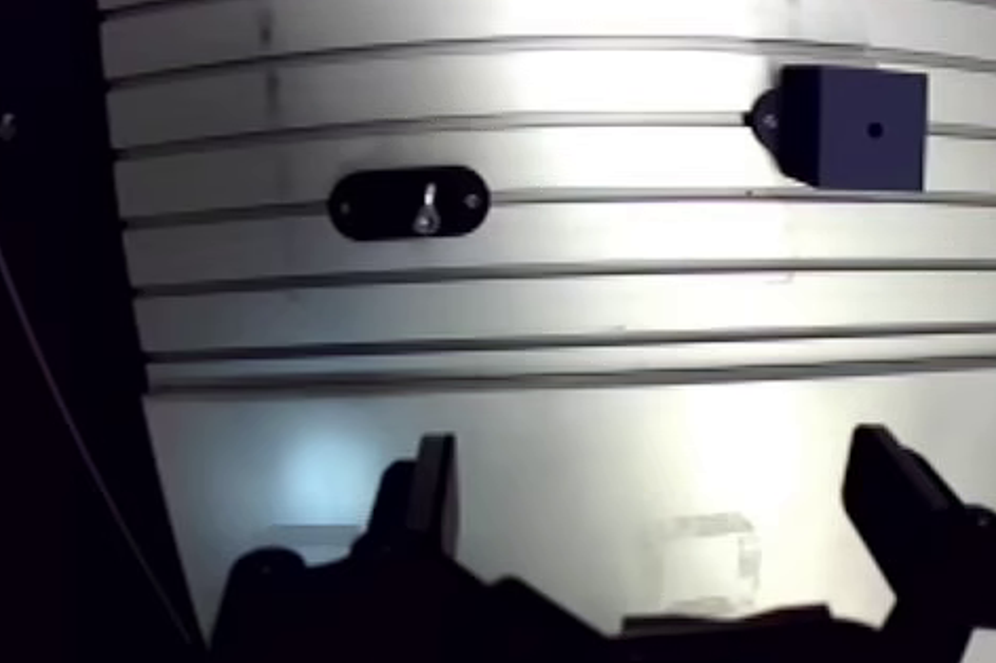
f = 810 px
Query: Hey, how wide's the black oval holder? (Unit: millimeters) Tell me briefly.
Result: The black oval holder measures 45 millimetres across.
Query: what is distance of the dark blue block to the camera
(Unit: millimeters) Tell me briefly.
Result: The camera sees the dark blue block at a depth of 436 millimetres.
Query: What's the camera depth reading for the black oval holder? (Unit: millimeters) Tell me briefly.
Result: In this image, the depth of the black oval holder is roughly 505 millimetres.
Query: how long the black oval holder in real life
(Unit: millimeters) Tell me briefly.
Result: The overall length of the black oval holder works out to 104 millimetres.
